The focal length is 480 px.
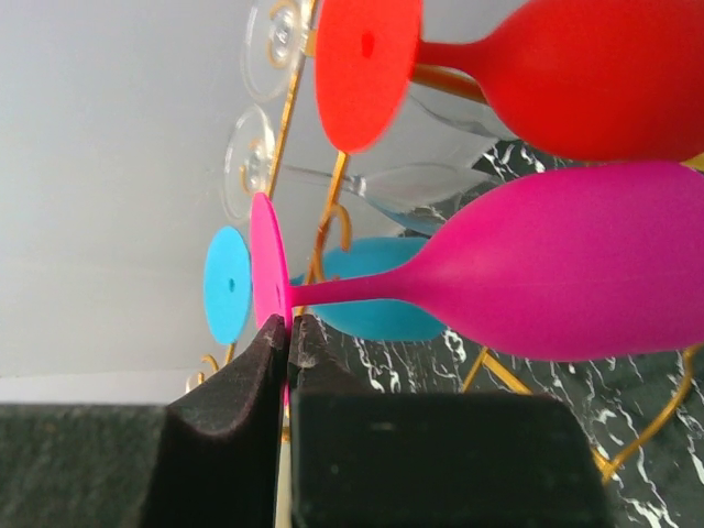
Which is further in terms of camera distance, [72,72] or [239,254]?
[72,72]

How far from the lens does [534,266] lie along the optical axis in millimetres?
152

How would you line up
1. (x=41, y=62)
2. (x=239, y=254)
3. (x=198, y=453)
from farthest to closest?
(x=41, y=62)
(x=239, y=254)
(x=198, y=453)

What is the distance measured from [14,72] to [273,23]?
0.843 feet

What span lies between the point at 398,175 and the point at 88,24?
0.870 ft

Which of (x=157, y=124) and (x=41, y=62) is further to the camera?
(x=157, y=124)

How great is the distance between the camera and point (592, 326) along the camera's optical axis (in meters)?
0.155

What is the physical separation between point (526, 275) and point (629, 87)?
7.7 centimetres

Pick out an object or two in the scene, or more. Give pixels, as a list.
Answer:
- magenta wine glass (573, 259)

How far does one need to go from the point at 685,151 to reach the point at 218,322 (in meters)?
0.259

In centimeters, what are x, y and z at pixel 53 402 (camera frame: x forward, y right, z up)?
(84.1, -55.9, -25.9)

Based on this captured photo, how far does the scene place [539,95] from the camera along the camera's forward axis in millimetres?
179

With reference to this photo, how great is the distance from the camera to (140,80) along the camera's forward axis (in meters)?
0.397

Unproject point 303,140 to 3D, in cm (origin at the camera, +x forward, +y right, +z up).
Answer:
(50.1, -5.2, 13.0)

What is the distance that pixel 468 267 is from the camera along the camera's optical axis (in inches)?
6.30

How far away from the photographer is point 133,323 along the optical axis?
77.8cm

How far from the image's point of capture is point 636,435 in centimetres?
41.6

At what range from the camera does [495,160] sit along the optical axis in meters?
0.558
